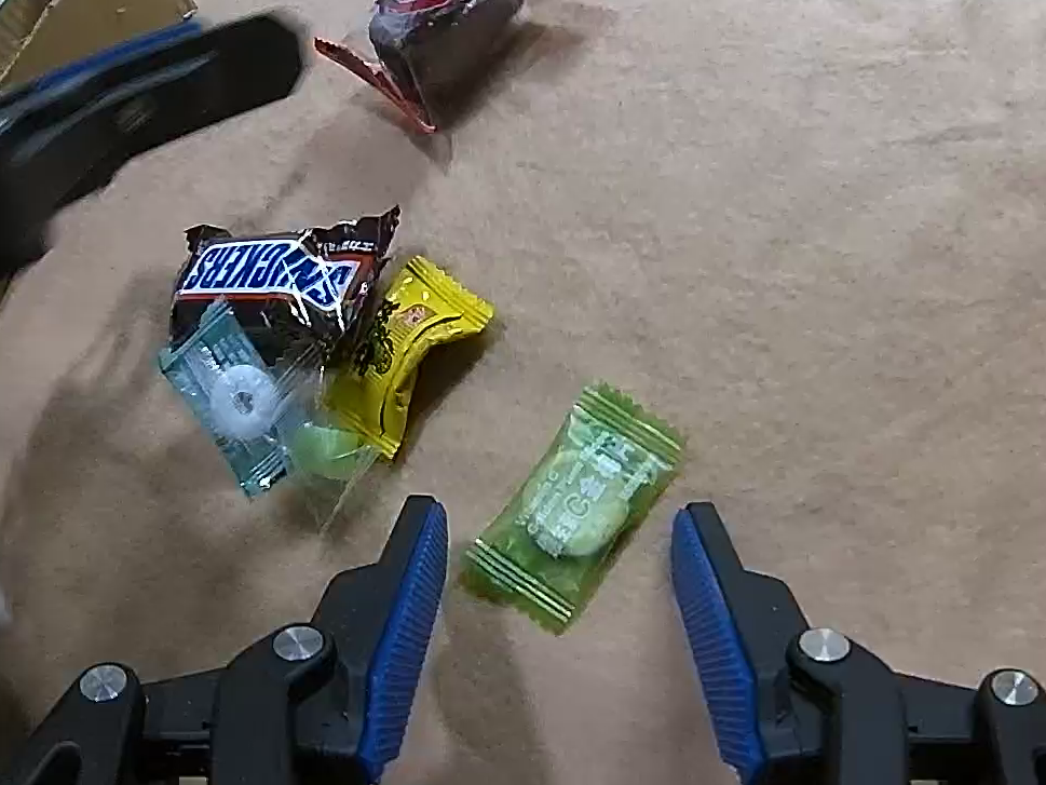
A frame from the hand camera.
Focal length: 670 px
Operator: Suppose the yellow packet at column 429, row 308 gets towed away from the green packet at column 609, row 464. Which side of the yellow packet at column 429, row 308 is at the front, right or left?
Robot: left
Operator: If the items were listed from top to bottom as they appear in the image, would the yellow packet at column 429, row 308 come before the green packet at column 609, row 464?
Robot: yes
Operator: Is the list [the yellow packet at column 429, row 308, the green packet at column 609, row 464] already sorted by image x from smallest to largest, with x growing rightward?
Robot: yes
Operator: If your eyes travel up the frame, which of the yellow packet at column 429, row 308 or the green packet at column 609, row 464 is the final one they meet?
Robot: the yellow packet
